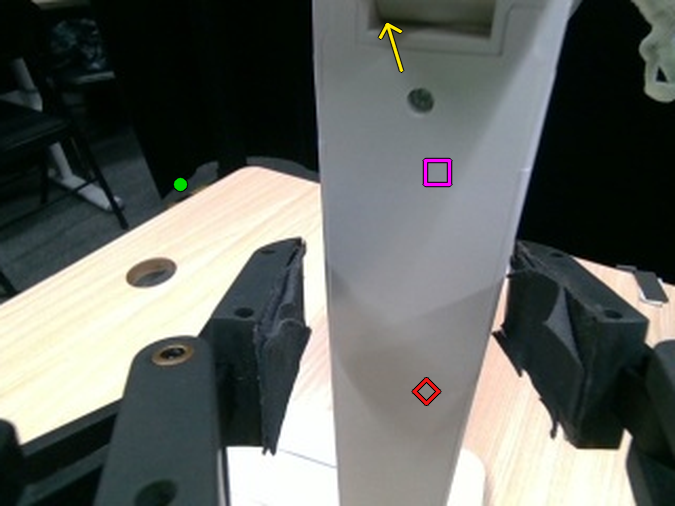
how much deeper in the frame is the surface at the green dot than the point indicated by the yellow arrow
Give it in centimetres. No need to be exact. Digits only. 154
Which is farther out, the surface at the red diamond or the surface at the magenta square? surface at the red diamond
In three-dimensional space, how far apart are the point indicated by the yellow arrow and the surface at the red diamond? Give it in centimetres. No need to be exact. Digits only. 9
